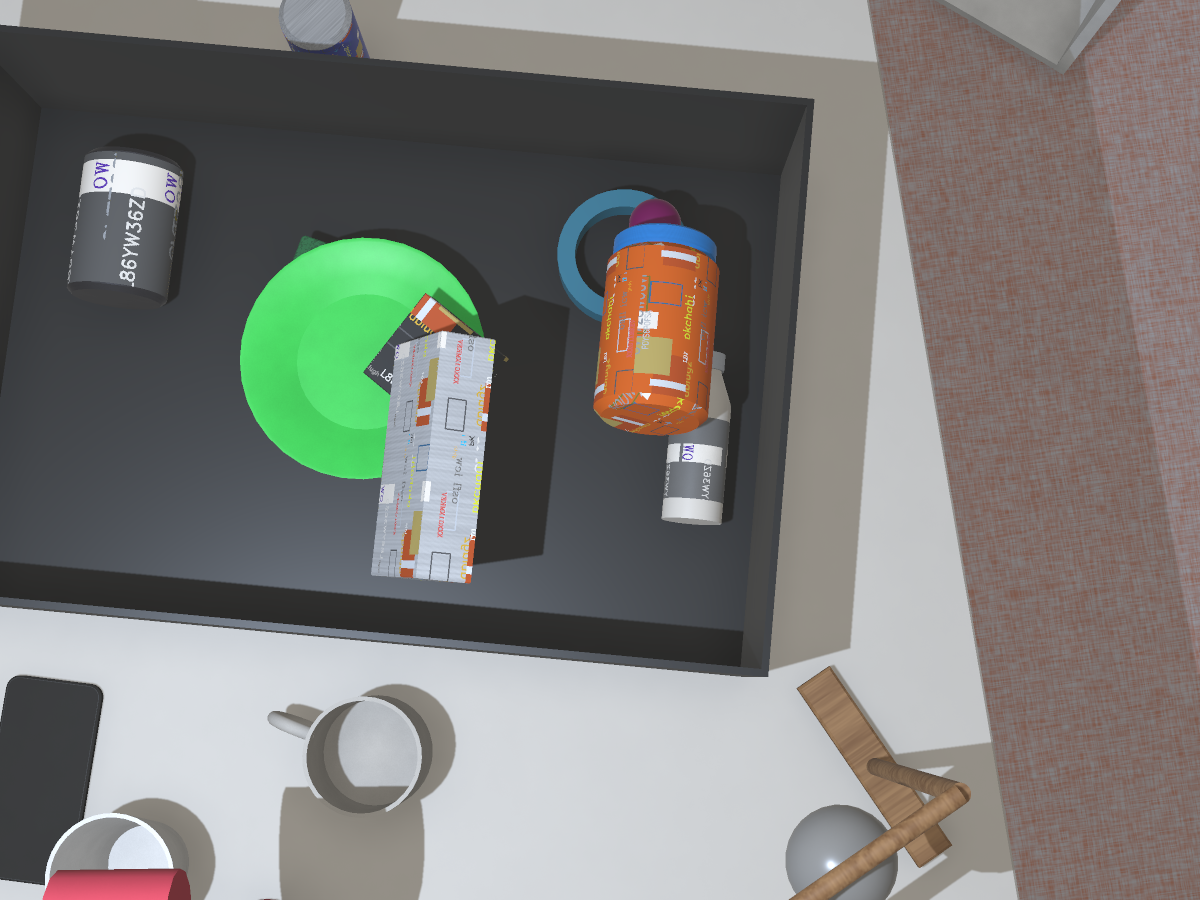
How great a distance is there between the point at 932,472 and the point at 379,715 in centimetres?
46.4

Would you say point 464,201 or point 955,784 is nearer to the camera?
point 955,784

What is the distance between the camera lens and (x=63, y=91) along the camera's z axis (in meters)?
1.306

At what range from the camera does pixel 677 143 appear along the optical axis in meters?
1.291

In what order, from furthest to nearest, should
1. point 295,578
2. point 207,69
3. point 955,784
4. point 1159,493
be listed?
point 1159,493 → point 295,578 → point 207,69 → point 955,784

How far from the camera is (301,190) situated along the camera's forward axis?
134.4 cm

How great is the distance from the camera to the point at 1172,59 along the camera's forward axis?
2148 millimetres

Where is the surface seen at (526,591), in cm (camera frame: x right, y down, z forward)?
(-5.6, 10.8, 130.2)

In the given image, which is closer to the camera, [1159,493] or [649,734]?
[649,734]

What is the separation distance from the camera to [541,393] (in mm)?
1323

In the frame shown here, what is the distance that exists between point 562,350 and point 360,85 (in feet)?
0.836

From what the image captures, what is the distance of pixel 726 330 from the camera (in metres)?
1.330

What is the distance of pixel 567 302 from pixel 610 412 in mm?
142

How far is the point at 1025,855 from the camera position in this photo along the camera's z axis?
2018mm

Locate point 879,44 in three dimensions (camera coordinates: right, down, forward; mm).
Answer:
(353, -513, 2150)

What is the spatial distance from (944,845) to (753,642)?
0.742 ft

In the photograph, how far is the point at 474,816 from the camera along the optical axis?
4.209 feet
